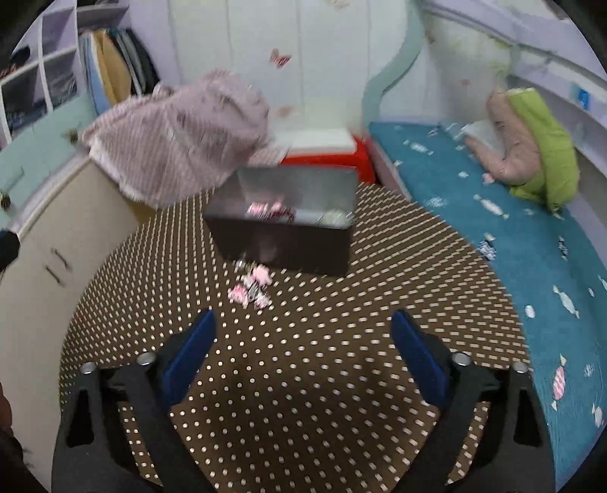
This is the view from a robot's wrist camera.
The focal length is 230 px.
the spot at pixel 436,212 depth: 70 cm
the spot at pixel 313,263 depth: 22 cm
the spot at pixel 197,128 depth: 72 cm
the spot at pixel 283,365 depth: 17 cm
